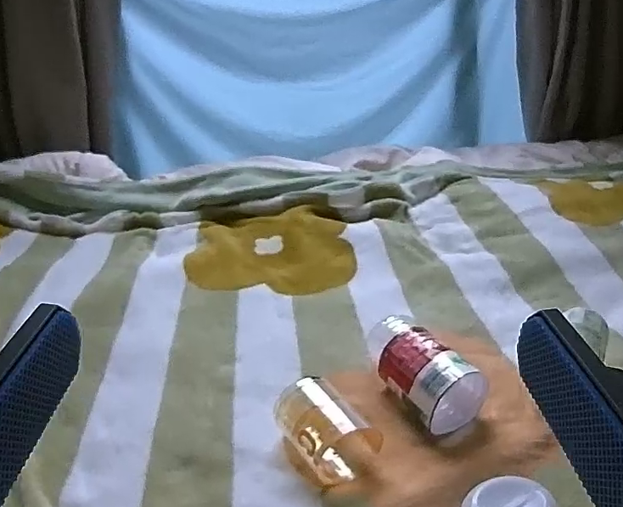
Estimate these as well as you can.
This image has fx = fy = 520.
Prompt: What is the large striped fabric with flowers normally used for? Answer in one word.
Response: Warmth

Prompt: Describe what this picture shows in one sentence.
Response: Two dark blue gripper fingers reach over a striped, flowered blanket where a few small containers lie, with a blue cloth hanging between dark curtains behind.

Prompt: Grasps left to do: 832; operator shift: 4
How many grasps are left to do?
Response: 832 grasps

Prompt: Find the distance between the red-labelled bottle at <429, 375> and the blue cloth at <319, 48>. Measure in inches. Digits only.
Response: 39.2

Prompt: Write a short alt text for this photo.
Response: A gripper above small clear containers on a striped, flowered blanket.

